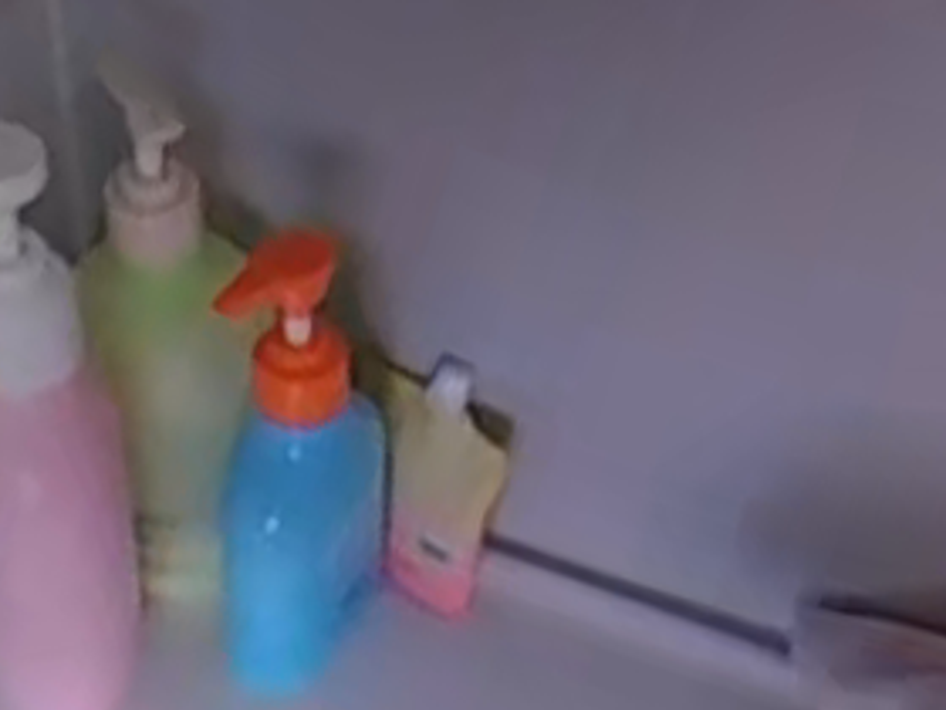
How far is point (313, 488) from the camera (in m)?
0.64
